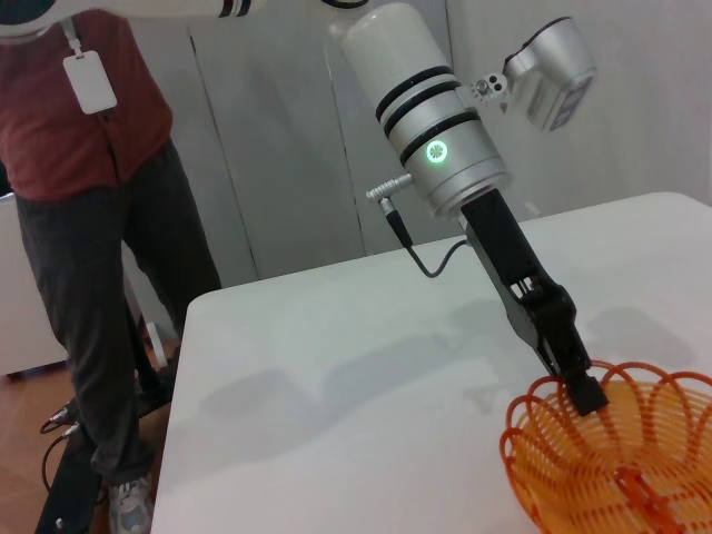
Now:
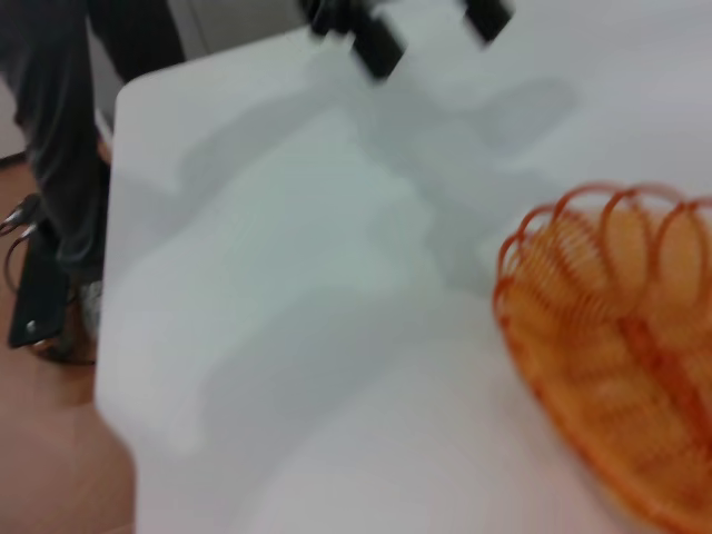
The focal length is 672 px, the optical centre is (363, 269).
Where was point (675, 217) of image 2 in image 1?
[662, 385]
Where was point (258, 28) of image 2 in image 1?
[308, 257]
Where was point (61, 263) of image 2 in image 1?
[96, 465]
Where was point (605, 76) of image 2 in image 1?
[608, 289]
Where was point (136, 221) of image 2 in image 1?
[200, 389]
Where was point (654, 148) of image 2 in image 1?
[652, 345]
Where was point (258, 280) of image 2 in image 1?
[304, 439]
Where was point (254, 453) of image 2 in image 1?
out of view
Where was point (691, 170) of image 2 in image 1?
[684, 364]
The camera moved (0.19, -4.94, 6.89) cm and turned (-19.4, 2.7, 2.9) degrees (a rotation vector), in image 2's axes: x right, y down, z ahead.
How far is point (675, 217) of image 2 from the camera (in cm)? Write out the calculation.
Match in image 1: (662, 385)
Lens distortion: small
Without the rotation = (662, 385) rotated by (19.4, -2.7, -2.9) degrees = (625, 141)
Parallax in y = 141 − 217 = -76 px
Pixels from centre = 141 − 269 = -128 px
Depth = (focal length × move down − pixels from centre × move ahead) ÷ parallax = (672 × (-4.94) − (-128) × 6.89) ÷ (-76) = (-3319.68 − (-881.92)) ÷ (-76) = -2437.76 ÷ (-76) = 32.1 cm
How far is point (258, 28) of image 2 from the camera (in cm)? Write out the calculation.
Match in image 1: (308, 257)
Lens distortion: small
Without the rotation = (308, 257) rotated by (19.4, -2.7, -2.9) degrees = (264, 22)
Parallax in x = 264 − 258 = 6 px, too small to triangulate
Estimated depth ≈ 203.9 cm
